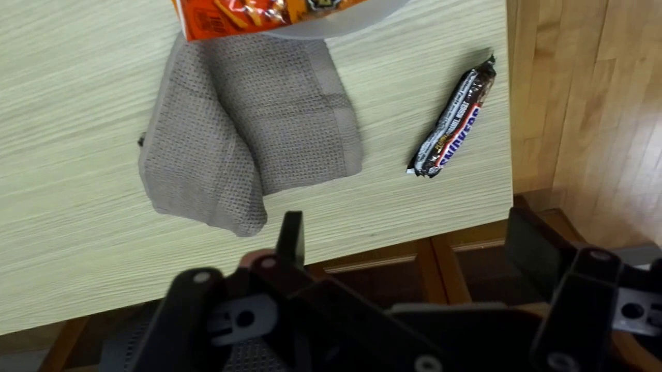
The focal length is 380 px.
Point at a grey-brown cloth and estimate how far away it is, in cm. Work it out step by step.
Position in the image: (251, 136)
Opposite edges: (149, 125), (360, 146)
Span in pixels = √((360 − 149)² + (146 − 125)²) = 212 px
Real span ≈ 19.7 cm
Depth = focal length × real span / span in pixels = 380 × 19.7 / 212 = 35.3 cm
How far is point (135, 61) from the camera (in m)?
0.349
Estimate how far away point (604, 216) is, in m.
1.366
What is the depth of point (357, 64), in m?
0.344
